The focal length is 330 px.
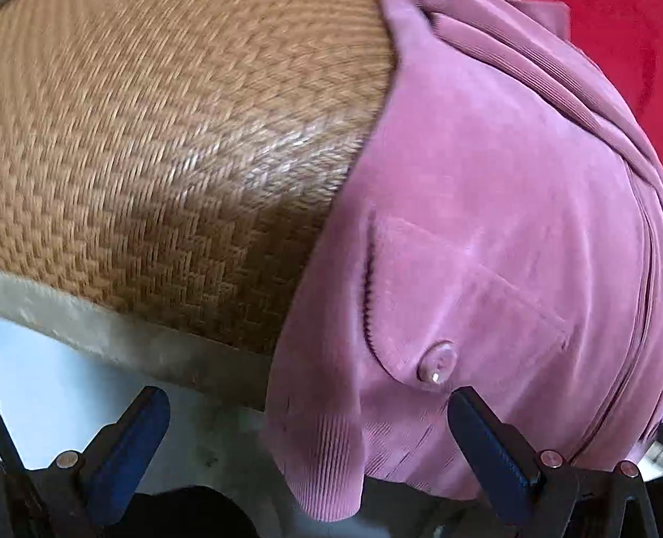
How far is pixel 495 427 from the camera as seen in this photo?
0.253 ft

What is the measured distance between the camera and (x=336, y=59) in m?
0.145

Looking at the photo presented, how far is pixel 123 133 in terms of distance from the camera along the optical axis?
0.121m

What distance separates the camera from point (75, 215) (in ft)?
0.393

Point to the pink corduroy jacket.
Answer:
(496,226)

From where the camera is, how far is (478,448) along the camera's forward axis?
79 mm

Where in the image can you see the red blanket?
[630, 23]

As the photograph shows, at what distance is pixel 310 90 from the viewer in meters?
0.140

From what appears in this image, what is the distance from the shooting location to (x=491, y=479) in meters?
0.068
